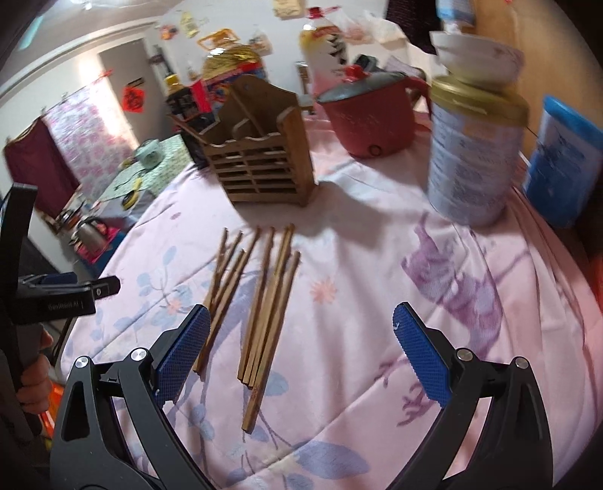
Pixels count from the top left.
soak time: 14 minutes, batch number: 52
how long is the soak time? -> the soak time is 14 minutes.
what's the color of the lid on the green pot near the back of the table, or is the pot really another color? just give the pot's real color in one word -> red
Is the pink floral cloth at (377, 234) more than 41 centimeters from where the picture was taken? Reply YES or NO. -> NO
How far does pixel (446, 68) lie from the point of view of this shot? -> From the viewpoint of this photo, pixel (446, 68) is 73.1 centimeters away.
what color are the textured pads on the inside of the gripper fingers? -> dark blue
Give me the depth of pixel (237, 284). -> As far as I can tell, pixel (237, 284) is 27.6 centimeters from the camera.
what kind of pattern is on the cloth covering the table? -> it has a floral pattern with leaves and blossoms on a pale pink background.
